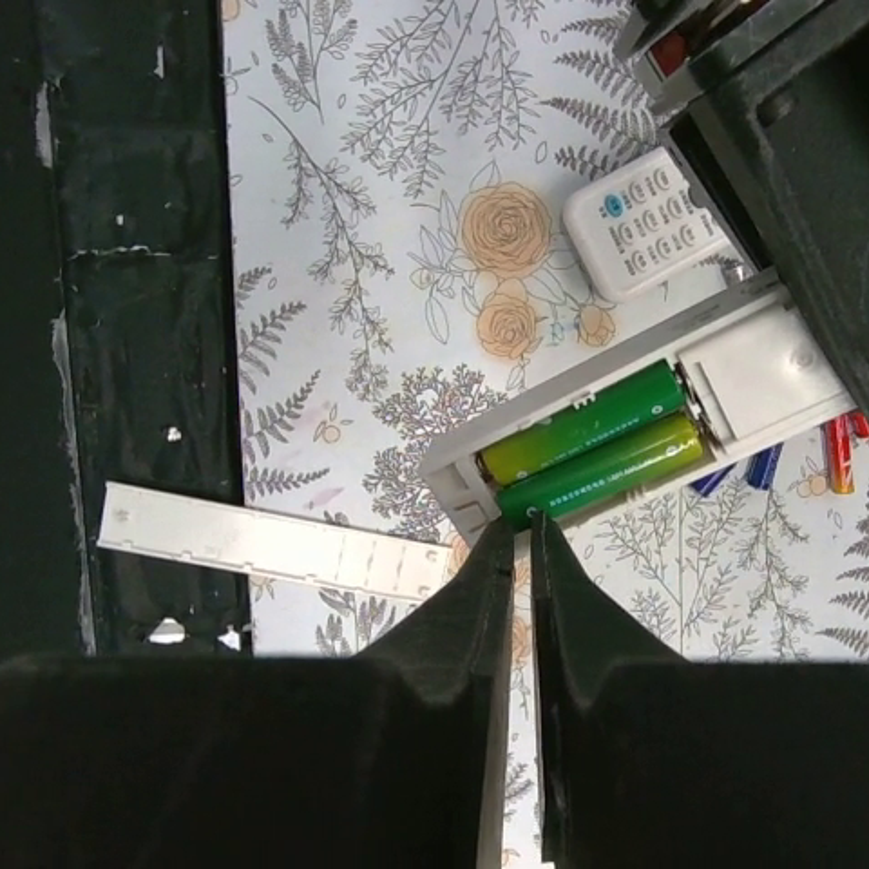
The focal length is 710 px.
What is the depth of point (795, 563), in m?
0.353
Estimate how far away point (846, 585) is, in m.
0.359
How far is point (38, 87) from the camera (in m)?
0.273
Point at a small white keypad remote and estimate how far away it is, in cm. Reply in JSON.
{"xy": [649, 227], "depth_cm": 29.1}
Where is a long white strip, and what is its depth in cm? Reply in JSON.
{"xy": [277, 544], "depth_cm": 31.5}
